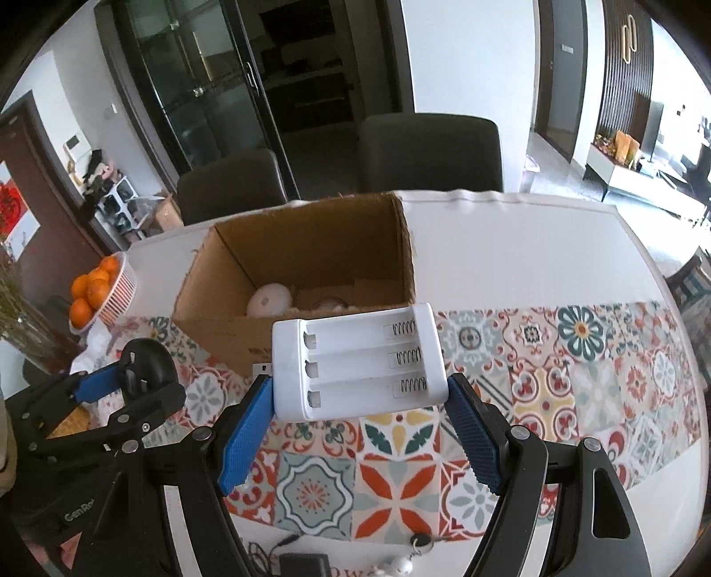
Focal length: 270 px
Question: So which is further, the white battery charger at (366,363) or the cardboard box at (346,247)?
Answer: The cardboard box

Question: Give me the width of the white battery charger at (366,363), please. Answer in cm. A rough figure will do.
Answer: ~5 centimetres

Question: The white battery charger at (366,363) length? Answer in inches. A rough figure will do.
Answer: ~3 inches

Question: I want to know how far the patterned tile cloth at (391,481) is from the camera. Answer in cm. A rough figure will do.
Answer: ~25 centimetres

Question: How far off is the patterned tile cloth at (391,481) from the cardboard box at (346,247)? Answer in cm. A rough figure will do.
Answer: ~28 centimetres

